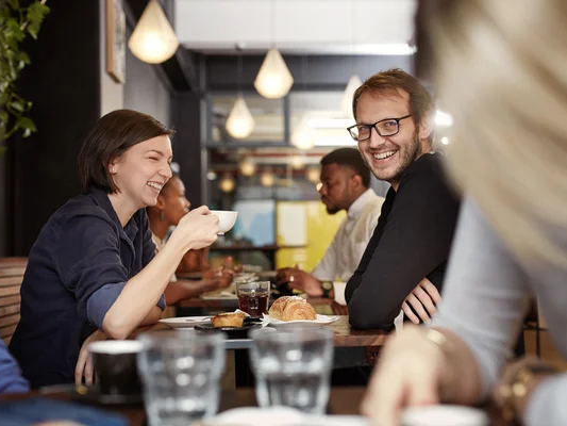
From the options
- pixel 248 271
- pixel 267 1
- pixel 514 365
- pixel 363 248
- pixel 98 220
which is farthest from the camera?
pixel 267 1

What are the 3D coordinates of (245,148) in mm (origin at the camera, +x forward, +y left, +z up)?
(11584, 620, 1043)

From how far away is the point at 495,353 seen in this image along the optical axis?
3.80ft

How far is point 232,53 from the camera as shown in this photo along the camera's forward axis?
428 inches

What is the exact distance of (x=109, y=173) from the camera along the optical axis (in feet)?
8.31

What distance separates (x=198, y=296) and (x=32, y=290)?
163 cm

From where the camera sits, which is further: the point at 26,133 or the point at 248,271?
the point at 248,271

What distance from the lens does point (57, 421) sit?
86 centimetres

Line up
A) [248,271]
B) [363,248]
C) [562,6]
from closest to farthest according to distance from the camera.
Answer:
[562,6]
[363,248]
[248,271]

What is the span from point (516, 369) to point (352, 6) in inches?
374

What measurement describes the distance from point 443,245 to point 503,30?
1.46 m

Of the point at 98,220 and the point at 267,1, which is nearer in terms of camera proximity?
the point at 98,220

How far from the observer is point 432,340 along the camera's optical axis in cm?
106

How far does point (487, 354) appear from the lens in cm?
114

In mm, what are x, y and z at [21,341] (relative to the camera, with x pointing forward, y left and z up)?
(2235, 816, -400)

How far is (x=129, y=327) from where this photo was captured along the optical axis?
196cm

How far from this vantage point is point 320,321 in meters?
2.35

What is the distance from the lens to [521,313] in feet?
3.94

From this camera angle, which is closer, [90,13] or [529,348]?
[90,13]

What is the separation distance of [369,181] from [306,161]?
7.24 metres

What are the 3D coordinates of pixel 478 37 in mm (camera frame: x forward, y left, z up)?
(838, -229, 206)

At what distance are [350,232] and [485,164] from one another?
4.15 metres

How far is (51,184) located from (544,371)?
4.28m
